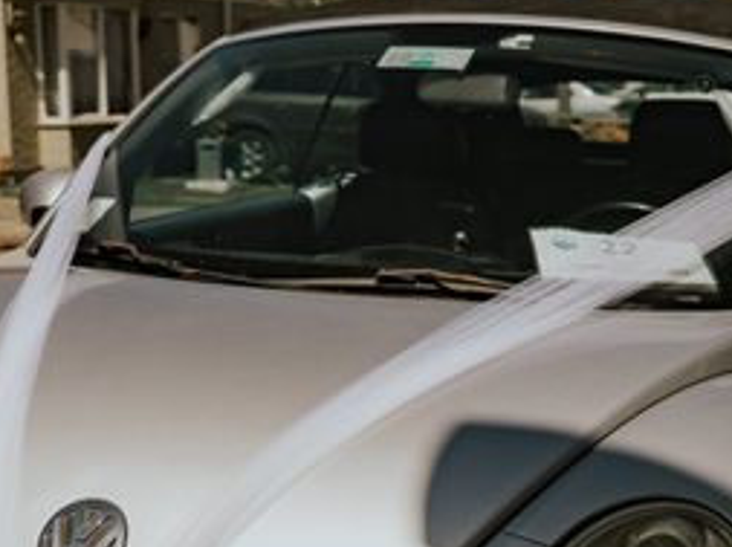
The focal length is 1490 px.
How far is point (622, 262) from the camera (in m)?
3.012
